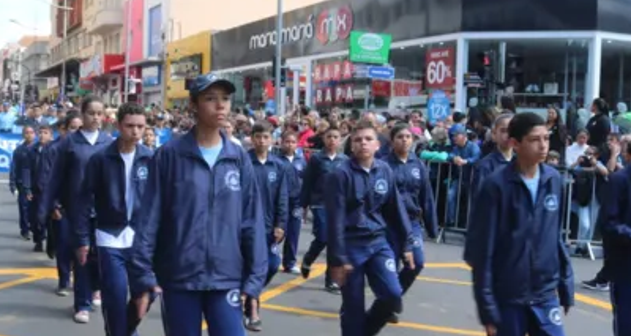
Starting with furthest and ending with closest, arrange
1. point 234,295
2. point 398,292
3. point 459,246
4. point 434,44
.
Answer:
point 434,44 → point 459,246 → point 398,292 → point 234,295

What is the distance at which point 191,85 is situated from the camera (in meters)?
4.44

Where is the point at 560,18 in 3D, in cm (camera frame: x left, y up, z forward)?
(-622, 382, 2359)

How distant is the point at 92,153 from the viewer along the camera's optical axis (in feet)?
23.0

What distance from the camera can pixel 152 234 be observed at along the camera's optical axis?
437 centimetres

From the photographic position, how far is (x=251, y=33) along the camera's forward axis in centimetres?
3691

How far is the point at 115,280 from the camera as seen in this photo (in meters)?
5.99

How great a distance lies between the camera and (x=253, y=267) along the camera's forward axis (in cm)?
446

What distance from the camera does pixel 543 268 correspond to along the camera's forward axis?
4.59 metres

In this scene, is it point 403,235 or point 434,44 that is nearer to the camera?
point 403,235

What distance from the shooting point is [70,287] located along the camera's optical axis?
29.2ft

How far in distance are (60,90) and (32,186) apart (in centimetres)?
6144

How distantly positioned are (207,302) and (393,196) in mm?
2676

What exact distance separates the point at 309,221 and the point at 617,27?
12.3 m

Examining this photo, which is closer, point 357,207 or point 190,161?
point 190,161

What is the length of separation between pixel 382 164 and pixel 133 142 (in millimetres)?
1818

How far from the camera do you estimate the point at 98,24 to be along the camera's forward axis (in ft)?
192

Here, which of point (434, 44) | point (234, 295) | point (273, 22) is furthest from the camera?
point (273, 22)

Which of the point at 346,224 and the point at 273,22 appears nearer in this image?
the point at 346,224

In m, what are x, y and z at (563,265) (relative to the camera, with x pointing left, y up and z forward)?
(-1.29, -0.51, 4.82)

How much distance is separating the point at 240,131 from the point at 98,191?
8.64m

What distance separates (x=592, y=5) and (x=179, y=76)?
26.1 metres

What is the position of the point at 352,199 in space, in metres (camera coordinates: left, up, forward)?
(-0.26, -0.22, 6.35)
